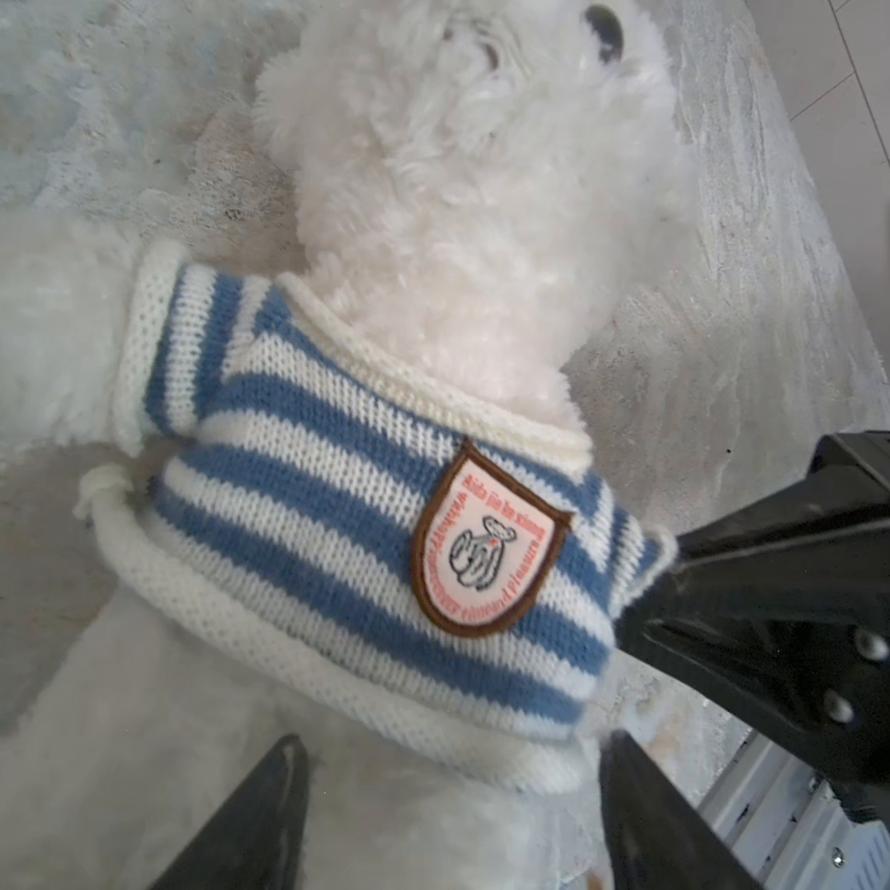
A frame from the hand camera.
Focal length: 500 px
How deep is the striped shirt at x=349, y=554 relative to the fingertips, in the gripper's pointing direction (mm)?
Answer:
Around 26 mm.
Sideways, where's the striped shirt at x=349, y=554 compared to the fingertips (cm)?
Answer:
Left by 2.1 cm.
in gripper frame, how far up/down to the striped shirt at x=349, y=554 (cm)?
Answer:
Up by 2.6 cm.
